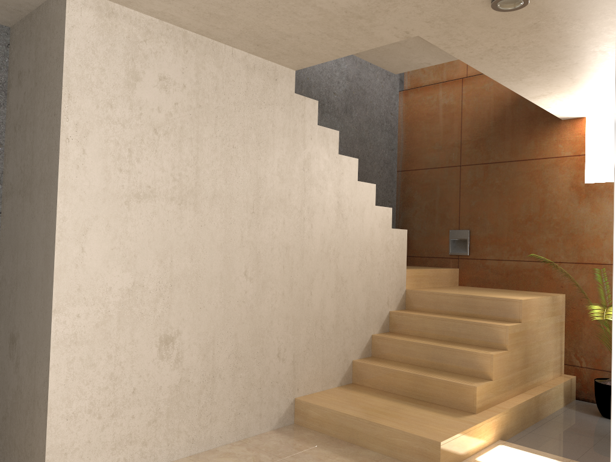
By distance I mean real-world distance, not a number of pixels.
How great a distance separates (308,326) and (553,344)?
2252mm

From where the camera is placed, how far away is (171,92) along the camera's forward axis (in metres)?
3.05

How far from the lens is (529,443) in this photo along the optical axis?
361 centimetres

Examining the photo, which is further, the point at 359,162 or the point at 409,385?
the point at 359,162

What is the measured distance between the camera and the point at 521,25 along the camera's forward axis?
2919 millimetres

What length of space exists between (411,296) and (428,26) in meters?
2.52

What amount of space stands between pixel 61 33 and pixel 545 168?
420 centimetres

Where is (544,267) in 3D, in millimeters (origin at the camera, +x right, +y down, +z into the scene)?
(2207, 345, 4974)

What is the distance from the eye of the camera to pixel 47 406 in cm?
256

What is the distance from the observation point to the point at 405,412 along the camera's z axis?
11.5 ft

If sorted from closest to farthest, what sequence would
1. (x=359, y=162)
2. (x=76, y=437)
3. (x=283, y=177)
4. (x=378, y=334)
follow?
1. (x=76, y=437)
2. (x=283, y=177)
3. (x=378, y=334)
4. (x=359, y=162)

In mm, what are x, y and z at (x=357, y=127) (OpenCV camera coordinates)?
(521, -1090, 5605)

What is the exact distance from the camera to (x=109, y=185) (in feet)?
9.11

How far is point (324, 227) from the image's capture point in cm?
401

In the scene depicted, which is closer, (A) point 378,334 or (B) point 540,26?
(B) point 540,26

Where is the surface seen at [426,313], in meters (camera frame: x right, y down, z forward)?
(1.01, 0.70, 4.58)

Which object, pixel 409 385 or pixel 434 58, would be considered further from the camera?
pixel 434 58

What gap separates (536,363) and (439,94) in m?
2.99

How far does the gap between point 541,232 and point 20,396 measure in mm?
4392

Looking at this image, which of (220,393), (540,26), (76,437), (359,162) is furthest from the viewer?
(359,162)

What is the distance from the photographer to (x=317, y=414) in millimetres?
3634

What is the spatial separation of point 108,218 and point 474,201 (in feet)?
12.7

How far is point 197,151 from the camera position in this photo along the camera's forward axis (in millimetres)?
3175
